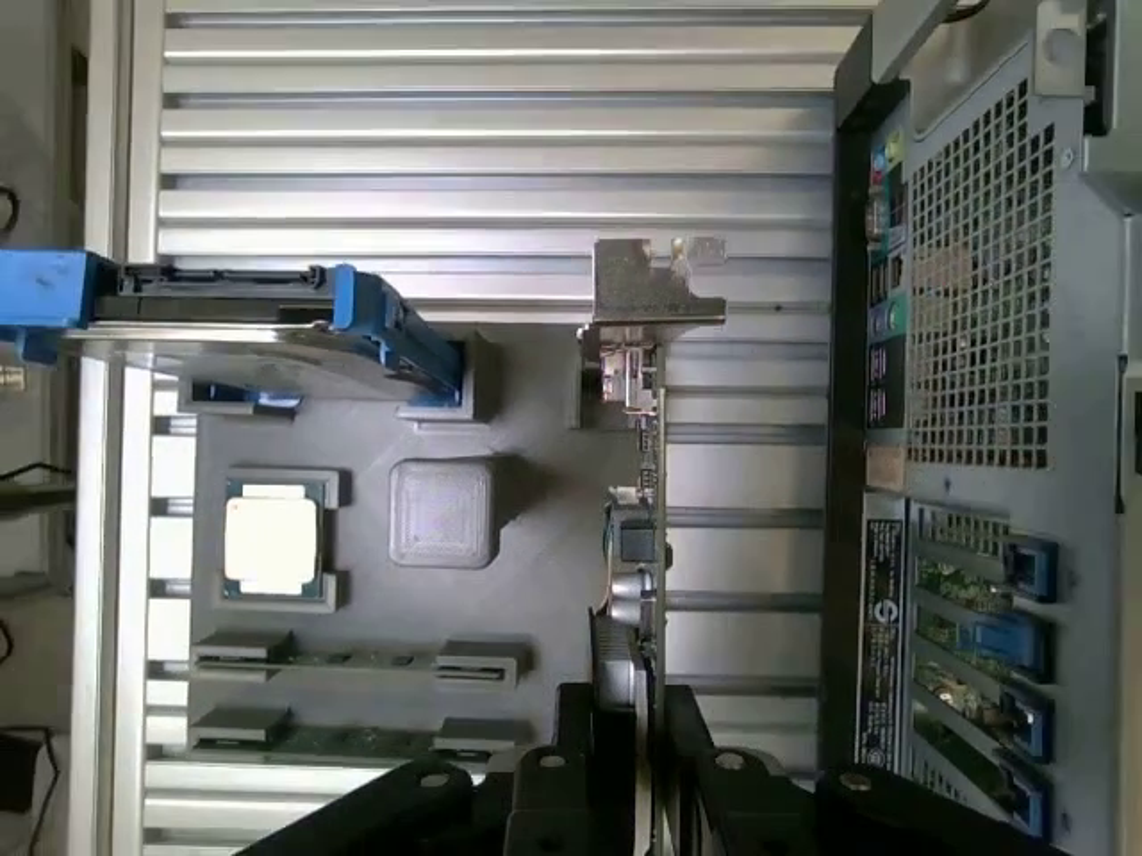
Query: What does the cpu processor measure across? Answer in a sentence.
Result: I'd put it at 1.9 inches.
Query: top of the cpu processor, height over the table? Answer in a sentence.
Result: It reaches 0.9 inches.
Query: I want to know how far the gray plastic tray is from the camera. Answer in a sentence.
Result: It's roughly 12.9 inches from the lens.
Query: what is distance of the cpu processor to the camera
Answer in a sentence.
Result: The camera is 12.5 inches from the cpu processor.
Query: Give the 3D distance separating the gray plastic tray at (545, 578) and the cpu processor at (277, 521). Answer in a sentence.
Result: They're about 4.9 inches apart.
